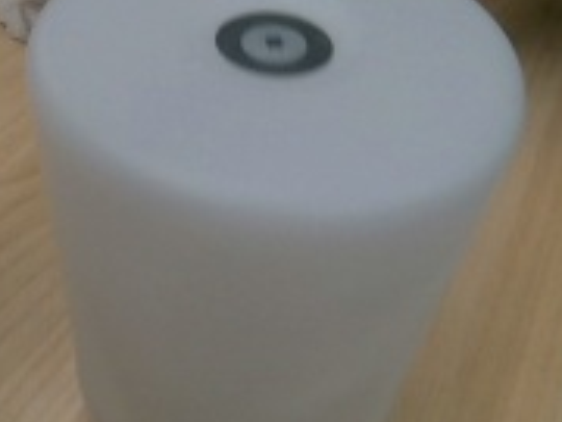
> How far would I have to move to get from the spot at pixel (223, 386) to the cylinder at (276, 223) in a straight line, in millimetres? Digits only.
45
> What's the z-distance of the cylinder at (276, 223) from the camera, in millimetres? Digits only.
94
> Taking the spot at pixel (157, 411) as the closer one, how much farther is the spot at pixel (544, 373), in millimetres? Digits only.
82
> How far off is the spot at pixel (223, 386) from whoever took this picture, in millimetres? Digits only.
125
